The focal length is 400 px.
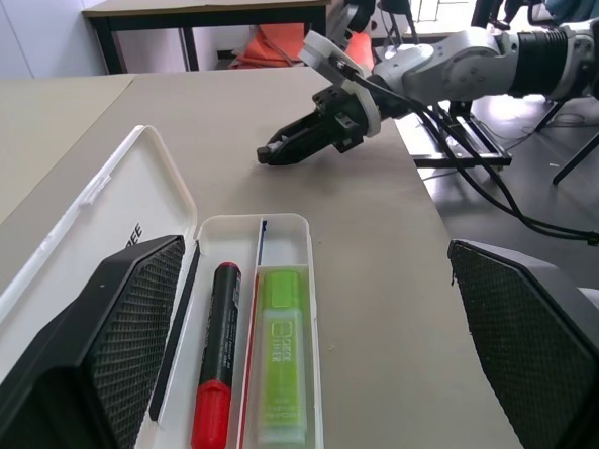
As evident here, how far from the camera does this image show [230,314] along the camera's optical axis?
242 millimetres

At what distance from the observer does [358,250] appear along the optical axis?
299mm

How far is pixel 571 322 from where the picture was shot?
62 millimetres

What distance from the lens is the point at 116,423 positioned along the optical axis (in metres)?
0.064

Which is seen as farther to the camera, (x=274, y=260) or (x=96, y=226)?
(x=274, y=260)

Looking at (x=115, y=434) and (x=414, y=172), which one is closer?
(x=115, y=434)

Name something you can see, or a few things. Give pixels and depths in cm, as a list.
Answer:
- green highlighter [282, 368]: 21.3 cm

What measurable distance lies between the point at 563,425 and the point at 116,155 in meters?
0.214

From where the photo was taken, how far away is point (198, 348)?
9.30 inches

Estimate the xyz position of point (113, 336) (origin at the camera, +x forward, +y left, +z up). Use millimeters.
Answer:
(64, 30, -18)

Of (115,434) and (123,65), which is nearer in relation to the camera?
(115,434)

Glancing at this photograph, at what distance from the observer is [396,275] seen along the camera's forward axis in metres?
0.276

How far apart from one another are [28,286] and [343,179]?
292 mm

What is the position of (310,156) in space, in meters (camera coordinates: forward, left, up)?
(0.427, -0.011, 0.072)

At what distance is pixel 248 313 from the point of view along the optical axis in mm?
258

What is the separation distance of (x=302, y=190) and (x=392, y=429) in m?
0.229

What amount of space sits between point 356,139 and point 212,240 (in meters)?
0.175

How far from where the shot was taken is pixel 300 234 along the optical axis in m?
0.311
